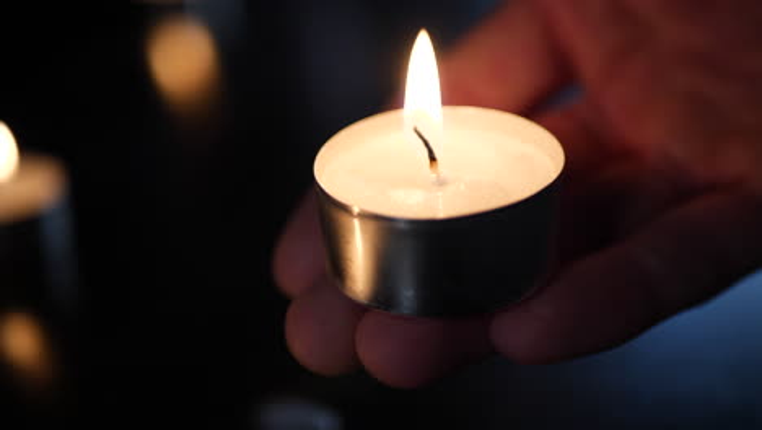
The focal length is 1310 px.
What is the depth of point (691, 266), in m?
0.20
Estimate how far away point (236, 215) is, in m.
0.29
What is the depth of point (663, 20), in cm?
25.1
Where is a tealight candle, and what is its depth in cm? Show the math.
Pixel: (438, 202)
Edge pixels: (321, 219), (556, 183)
Span in pixels = √((556 - 321)² + (219 - 183)²) = 238 px
Actual span ≈ 3.6 cm
Distance = focal length · actual span / span in pixels = 1310 · 3.6 / 238 = 19.8 cm
